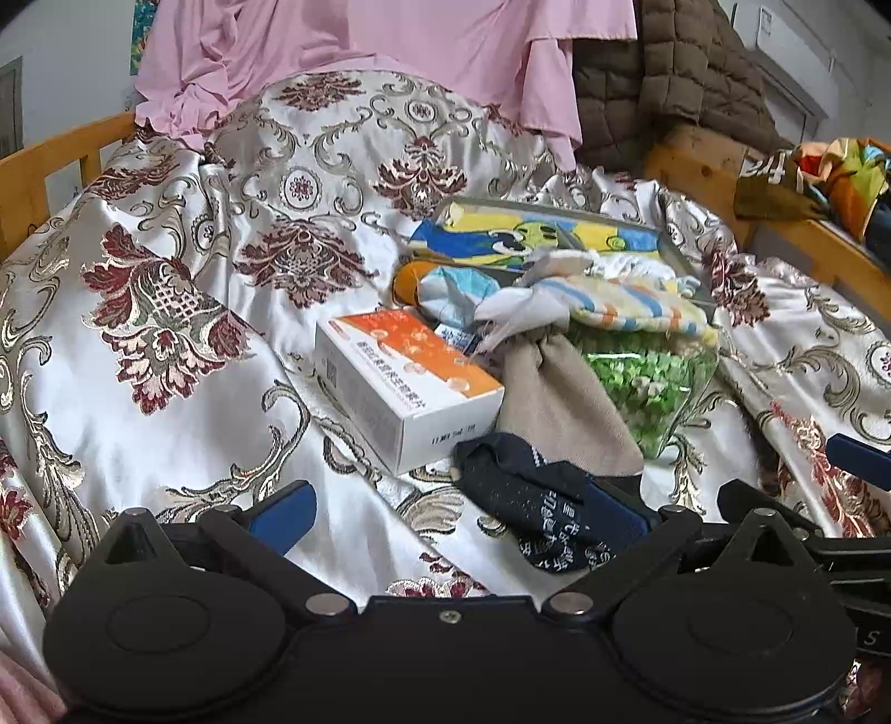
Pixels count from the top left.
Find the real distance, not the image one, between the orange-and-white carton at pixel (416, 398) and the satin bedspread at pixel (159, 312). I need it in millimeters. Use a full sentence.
The estimated distance from the satin bedspread at pixel (159, 312) to the orange-and-white carton at pixel (416, 398) is 179 millimeters.
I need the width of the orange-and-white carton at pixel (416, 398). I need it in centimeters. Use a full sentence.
The true width of the orange-and-white carton at pixel (416, 398) is 8.5 centimeters.
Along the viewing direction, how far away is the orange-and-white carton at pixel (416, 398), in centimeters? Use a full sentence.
The estimated depth of the orange-and-white carton at pixel (416, 398) from the camera is 23.9 centimeters.
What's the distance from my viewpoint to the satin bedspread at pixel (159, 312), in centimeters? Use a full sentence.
The satin bedspread at pixel (159, 312) appears at a camera distance of 22.0 centimeters.
